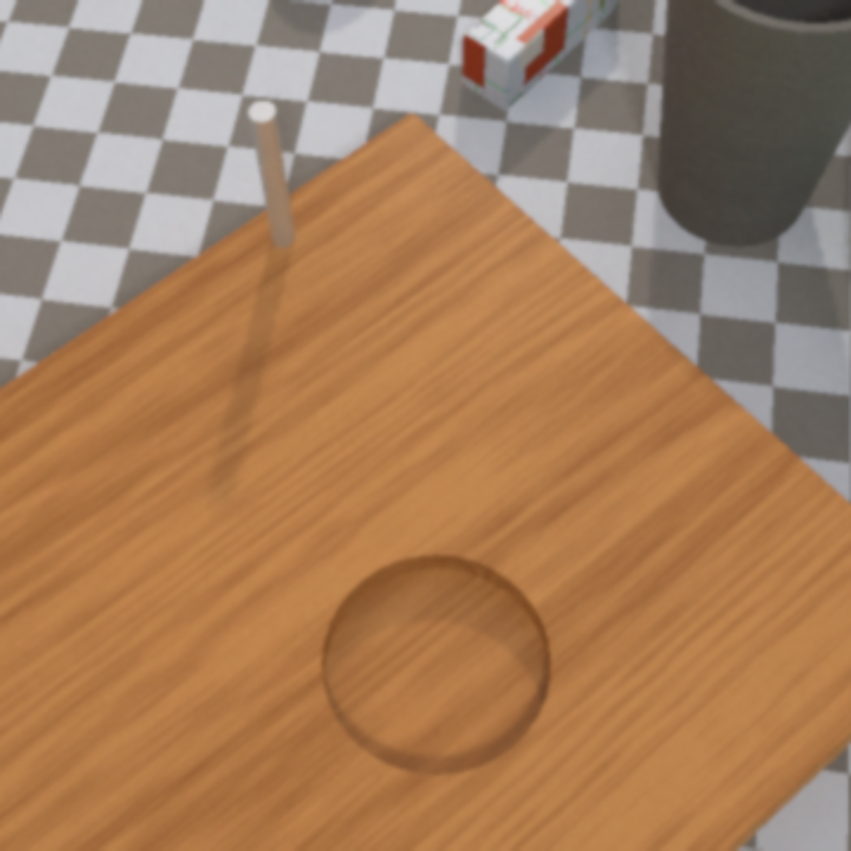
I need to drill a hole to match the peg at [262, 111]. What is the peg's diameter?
7 mm
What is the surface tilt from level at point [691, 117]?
84 degrees
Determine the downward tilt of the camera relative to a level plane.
61 degrees
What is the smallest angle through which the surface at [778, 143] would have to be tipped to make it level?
84 degrees
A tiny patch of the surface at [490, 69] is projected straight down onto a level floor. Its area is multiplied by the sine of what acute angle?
1 degree
